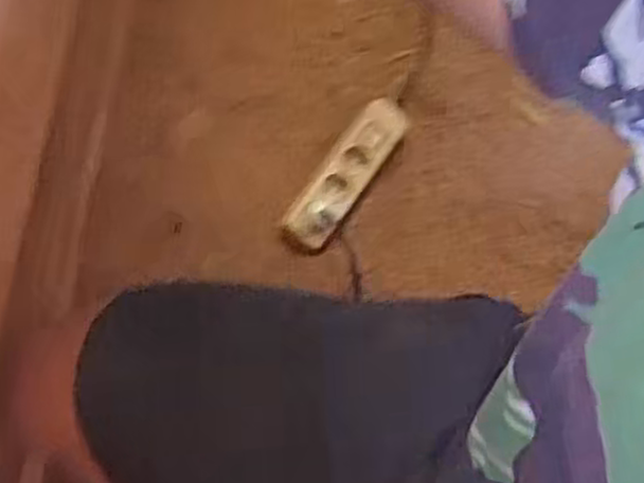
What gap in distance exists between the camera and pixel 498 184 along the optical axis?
972 millimetres

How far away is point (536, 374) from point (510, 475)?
0.061m

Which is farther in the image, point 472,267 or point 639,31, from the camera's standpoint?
point 472,267

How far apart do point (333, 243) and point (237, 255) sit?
0.116m

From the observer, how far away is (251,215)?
0.972 meters

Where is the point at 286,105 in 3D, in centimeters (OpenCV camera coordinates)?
(-4.6, -17.8, 103.6)

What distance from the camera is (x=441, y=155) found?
989 millimetres

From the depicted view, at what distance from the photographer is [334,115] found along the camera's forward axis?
105.2 cm

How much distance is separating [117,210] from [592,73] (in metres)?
0.635

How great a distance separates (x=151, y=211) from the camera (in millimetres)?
919

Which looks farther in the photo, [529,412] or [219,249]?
[219,249]

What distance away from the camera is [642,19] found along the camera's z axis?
1.100ft

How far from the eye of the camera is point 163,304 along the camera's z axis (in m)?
0.596

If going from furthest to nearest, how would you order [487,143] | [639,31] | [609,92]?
[487,143] → [609,92] → [639,31]

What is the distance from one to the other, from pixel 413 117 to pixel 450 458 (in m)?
0.611

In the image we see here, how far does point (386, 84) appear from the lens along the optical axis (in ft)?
3.535

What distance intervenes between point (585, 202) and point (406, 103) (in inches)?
9.92

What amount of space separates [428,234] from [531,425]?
583 millimetres

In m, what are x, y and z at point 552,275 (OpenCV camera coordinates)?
(0.268, 0.040, 0.935)

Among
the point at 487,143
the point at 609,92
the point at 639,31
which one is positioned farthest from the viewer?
the point at 487,143

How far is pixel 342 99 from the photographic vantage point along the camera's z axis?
1.058 meters

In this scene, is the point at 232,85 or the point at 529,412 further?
the point at 232,85

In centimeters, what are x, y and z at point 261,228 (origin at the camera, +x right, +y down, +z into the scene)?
(-7.5, -1.6, 97.5)
